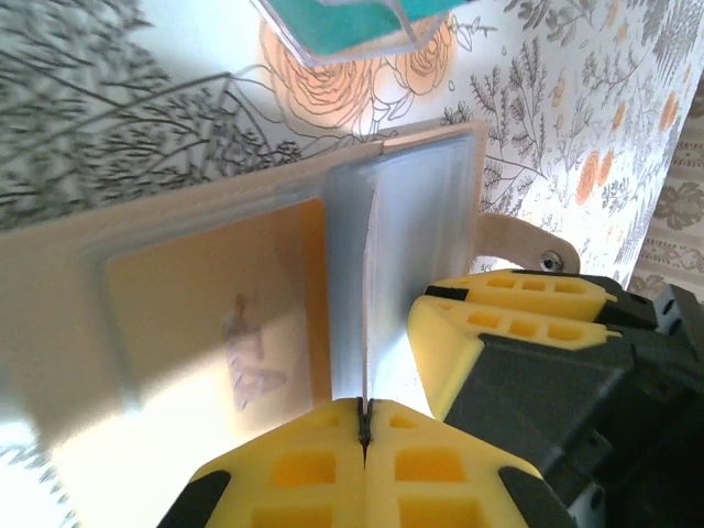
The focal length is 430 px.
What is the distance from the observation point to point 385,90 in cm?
12.6

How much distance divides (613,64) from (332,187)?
9.71 inches

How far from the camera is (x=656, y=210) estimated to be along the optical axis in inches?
24.28

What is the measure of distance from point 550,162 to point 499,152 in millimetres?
67

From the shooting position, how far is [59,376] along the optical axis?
0.082 metres

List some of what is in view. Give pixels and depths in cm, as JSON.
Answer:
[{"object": "teal card", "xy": [352, 22], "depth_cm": 8.7}, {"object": "standing leaf", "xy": [424, 242], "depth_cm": 15.7}, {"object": "card holder", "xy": [66, 275], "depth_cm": 7.8}]

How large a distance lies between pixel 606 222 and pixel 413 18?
37.7 cm

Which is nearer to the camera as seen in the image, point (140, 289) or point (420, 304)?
point (140, 289)

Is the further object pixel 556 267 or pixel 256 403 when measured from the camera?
pixel 556 267

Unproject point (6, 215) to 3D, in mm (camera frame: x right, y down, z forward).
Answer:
(-58, -8, 70)

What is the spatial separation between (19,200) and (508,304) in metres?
0.139

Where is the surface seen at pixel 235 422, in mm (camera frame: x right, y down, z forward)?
(-32, 43, 115)

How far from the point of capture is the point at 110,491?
98mm

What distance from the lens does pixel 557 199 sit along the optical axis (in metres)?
0.268

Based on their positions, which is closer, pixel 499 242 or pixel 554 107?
pixel 499 242

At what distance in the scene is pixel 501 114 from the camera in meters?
0.181

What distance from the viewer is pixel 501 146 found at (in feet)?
0.625

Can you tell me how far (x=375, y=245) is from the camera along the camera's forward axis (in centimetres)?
13.5
